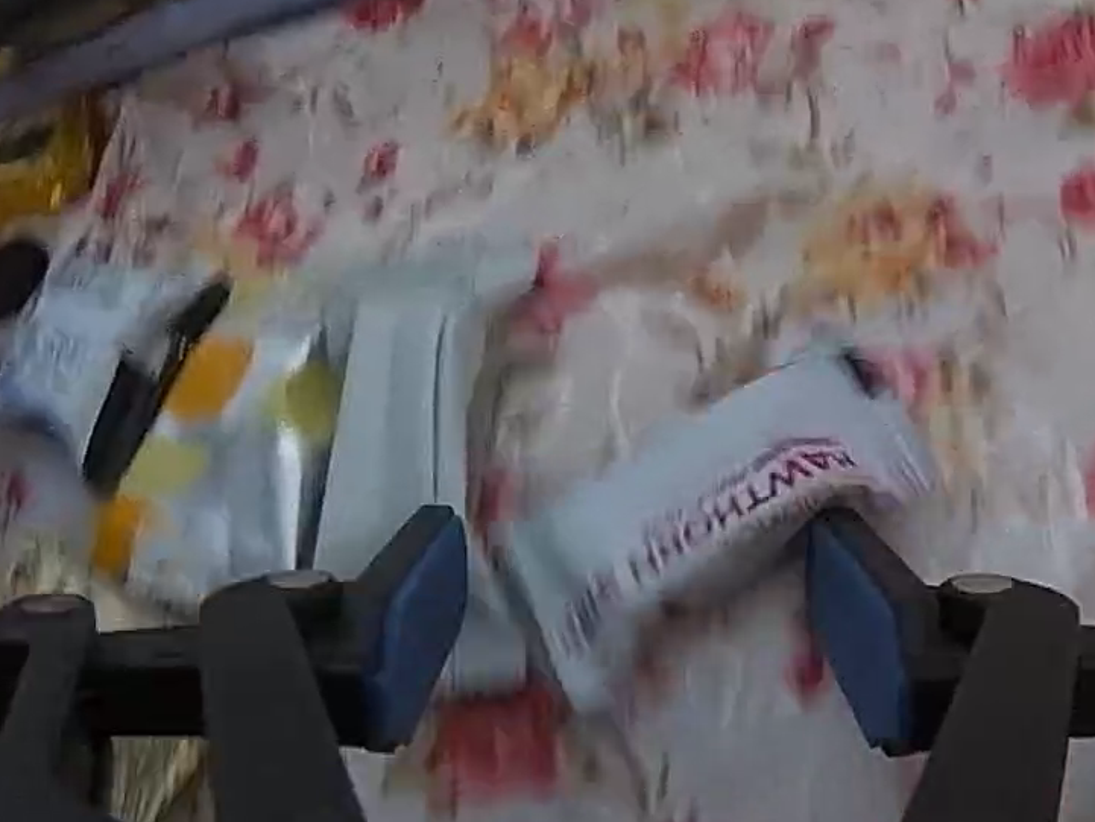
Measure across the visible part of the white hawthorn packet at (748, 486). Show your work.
True size ≈ 6.5 cm
Edges: (536, 627), (885, 397)
Size in pixels = √((885 - 536)² + (627 - 397)²) = 418 px
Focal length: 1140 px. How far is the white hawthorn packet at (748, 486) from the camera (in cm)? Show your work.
Depth = focal length × true size / size in pixels = 1140 × 6.5 / 418 = 17.7 cm
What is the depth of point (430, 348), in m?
0.190
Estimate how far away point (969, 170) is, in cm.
20.3
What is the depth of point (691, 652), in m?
0.165
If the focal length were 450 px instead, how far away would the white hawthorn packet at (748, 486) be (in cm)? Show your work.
Depth = focal length × true size / size in pixels = 450 × 6.5 / 418 = 7.0 cm
